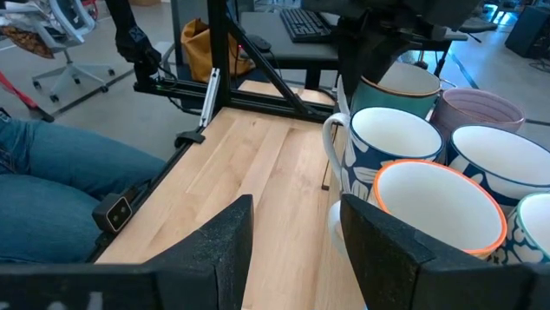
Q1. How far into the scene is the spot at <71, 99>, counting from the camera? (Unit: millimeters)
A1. Around 2508 mm

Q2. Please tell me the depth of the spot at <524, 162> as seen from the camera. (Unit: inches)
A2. Around 9.5 in

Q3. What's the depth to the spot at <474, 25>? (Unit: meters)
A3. Around 2.405 m

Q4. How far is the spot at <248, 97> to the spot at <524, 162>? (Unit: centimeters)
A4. Around 67.2 cm

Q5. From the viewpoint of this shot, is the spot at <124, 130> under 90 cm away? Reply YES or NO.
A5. NO

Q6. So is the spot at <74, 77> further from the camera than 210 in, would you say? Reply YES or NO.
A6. NO

